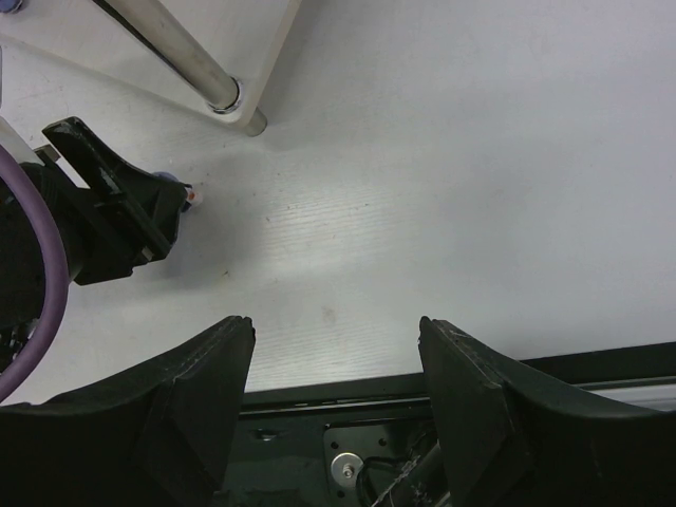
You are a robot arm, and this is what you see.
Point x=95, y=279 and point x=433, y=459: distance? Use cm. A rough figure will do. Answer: about 24cm
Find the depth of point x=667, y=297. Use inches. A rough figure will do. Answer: about 12in
